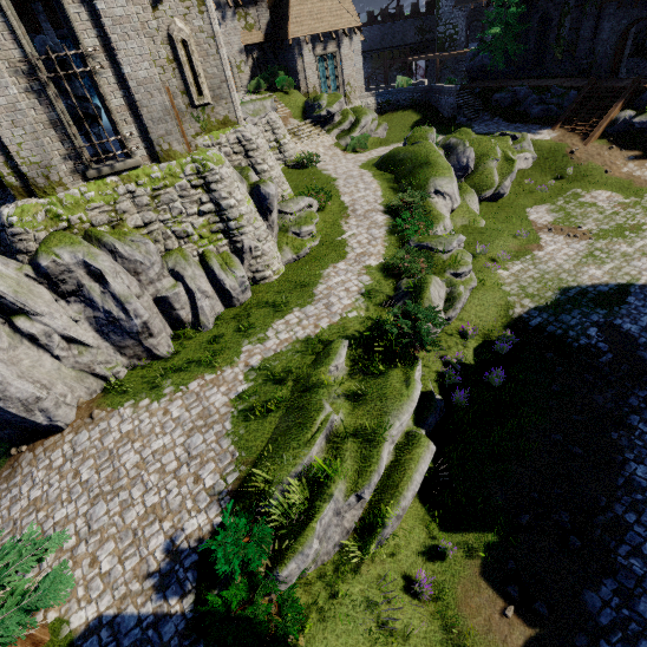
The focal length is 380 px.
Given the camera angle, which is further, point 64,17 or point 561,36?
point 561,36

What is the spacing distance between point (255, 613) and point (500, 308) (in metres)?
13.7

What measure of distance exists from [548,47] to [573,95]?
9.58 m

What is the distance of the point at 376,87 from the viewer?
152 ft

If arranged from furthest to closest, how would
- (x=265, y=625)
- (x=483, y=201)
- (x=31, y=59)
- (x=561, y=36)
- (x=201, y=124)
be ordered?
(x=561, y=36)
(x=483, y=201)
(x=201, y=124)
(x=31, y=59)
(x=265, y=625)

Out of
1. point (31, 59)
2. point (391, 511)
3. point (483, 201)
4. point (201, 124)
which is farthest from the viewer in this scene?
point (483, 201)

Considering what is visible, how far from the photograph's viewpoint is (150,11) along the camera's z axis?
1203 centimetres

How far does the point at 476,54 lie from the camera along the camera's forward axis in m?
37.2

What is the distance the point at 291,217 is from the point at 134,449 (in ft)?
39.4

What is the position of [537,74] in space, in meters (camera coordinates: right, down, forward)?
(20.35, -23.42, 35.69)

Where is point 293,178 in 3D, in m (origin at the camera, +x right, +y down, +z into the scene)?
(-1.83, -9.08, 24.33)

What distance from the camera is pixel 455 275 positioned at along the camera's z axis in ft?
51.5

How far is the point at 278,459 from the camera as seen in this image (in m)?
8.79

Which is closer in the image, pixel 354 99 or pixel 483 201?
pixel 483 201

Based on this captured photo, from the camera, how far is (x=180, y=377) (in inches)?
493

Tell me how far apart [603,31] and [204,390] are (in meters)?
38.3

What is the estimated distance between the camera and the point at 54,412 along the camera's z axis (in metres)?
11.5

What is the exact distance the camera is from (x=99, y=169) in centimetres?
1288

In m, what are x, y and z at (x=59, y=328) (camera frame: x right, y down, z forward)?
(-8.04, 0.19, 11.95)

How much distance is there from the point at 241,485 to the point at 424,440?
4935 mm

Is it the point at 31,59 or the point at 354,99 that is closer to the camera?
the point at 31,59

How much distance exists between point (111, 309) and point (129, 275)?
140cm

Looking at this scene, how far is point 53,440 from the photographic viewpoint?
11911mm
